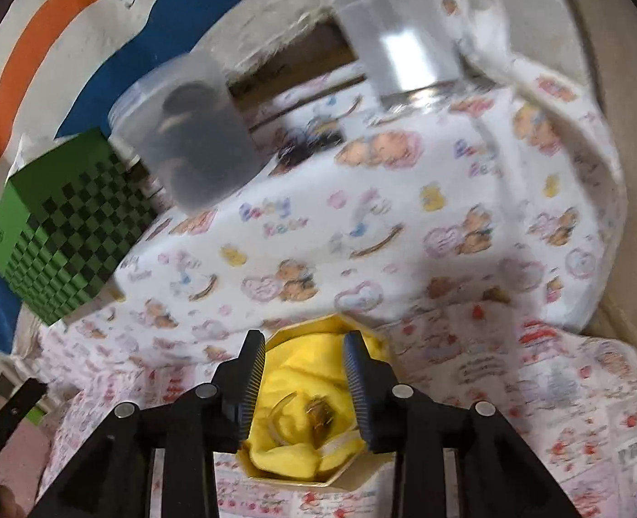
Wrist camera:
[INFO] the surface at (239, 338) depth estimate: 0.24 m
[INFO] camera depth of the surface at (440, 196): 0.16 m
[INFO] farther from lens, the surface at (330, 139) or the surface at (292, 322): the surface at (292, 322)
